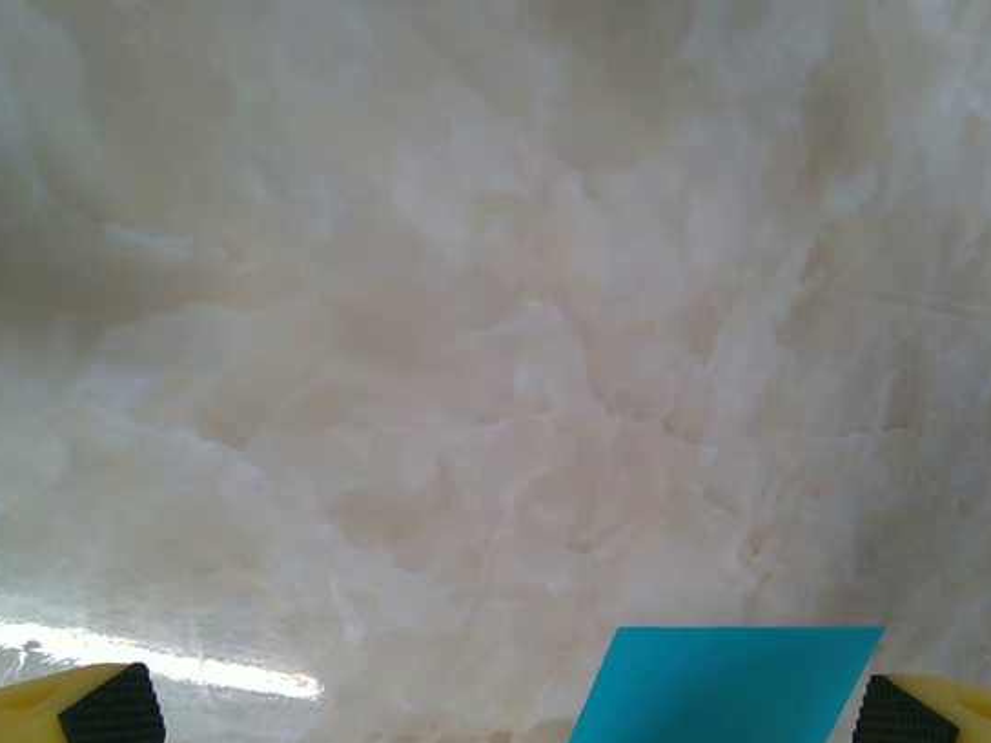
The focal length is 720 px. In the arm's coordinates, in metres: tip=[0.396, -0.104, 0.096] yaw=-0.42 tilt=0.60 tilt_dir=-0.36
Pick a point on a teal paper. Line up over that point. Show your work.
Teal paper: pixel (705, 723)
Going straight down, the gripper lands at: (297, 472)
Offset right in the picture ≈ 0.153 m
Offset up in the picture ≈ -0.156 m
Picture right, in the arm's axes = (cos(yaw), sin(yaw)) = (cos(-0.42), sin(-0.42)) = (0.913, -0.408)
Picture up, in the arm's axes = (-sin(yaw), cos(yaw)) = (0.408, 0.913)
Move = offset right × picture right + offset up × picture up = 0.153 × (0.913, -0.408) + (-0.156) × (0.408, 0.913) = (0.076, -0.205) m
Goal = tip + move = (0.396, -0.104) + (0.076, -0.205) = (0.472, -0.309) m
Distance to move = √(0.076² + (-0.205)²) = 0.219 m
Lined up before moving (within 0.02 m)? 0.219 ≥ 0.02, so no
